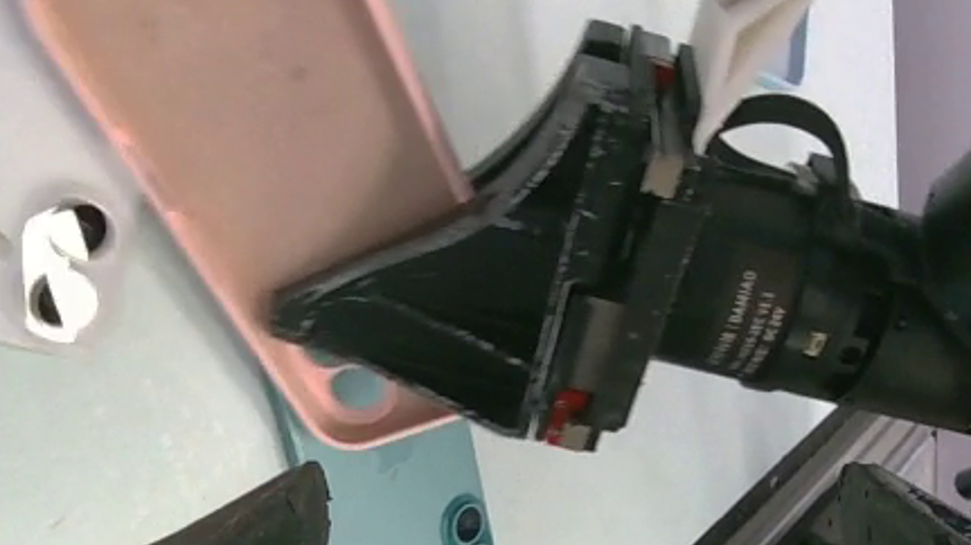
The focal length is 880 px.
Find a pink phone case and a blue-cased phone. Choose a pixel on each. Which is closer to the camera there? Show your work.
Pink phone case: at (215, 19), depth ≈ 20.9 cm
Blue-cased phone: at (411, 537), depth ≈ 31.4 cm
Comparison: 20.9 < 31.4
Answer: pink phone case
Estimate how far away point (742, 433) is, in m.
0.52
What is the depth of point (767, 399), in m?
0.54
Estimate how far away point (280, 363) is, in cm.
25.5
